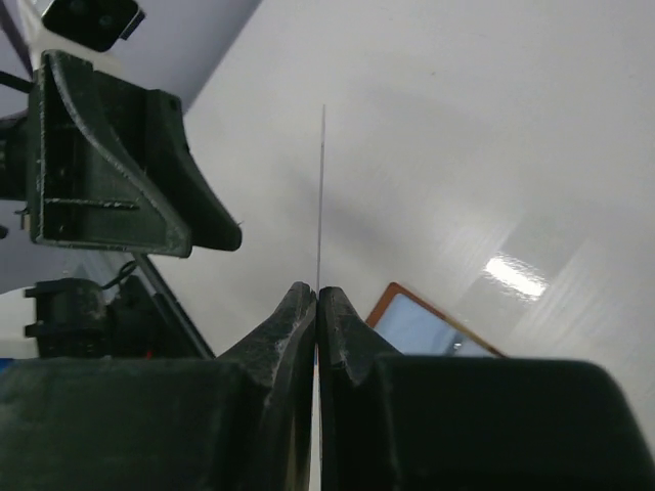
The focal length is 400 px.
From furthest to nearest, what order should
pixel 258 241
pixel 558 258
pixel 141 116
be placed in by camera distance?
pixel 258 241, pixel 558 258, pixel 141 116

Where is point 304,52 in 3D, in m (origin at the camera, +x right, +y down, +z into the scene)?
(-0.027, -0.252, 0.516)

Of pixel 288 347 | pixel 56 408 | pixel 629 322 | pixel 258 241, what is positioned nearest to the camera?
pixel 56 408

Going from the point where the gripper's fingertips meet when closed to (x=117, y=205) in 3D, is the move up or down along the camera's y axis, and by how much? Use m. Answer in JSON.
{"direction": "up", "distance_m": 0.039}

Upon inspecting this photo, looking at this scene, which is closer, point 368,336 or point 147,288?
point 368,336

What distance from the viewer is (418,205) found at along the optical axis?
0.39m

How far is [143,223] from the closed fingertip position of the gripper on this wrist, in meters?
0.10

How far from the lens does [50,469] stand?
0.03 metres

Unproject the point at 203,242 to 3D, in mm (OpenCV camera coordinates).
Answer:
(-70, -2, 229)

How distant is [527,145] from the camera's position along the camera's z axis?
351 millimetres

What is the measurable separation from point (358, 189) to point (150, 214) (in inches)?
10.45

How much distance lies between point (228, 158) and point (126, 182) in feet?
1.17

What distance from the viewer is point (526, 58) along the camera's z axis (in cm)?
36.9

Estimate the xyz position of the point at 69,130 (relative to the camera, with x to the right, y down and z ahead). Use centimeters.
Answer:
(-12.6, -5.7, 19.4)

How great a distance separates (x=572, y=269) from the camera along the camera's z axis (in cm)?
31.3

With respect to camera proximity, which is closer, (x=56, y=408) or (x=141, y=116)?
(x=56, y=408)

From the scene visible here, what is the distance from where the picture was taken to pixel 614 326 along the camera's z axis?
29.1 cm

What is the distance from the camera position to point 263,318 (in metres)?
0.44

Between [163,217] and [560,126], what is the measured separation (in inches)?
13.04

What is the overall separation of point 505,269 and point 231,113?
0.41 meters

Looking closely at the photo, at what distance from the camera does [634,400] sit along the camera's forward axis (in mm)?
277

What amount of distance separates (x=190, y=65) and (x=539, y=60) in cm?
56.7

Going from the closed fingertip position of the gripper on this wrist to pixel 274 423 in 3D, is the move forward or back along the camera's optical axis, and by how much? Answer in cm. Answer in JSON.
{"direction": "back", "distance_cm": 10.0}

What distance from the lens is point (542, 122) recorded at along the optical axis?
1.144ft

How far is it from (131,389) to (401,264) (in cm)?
35.9

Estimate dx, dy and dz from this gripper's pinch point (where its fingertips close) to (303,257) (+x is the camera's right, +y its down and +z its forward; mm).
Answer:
(-21, -7, 286)

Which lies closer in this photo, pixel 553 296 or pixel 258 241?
pixel 553 296
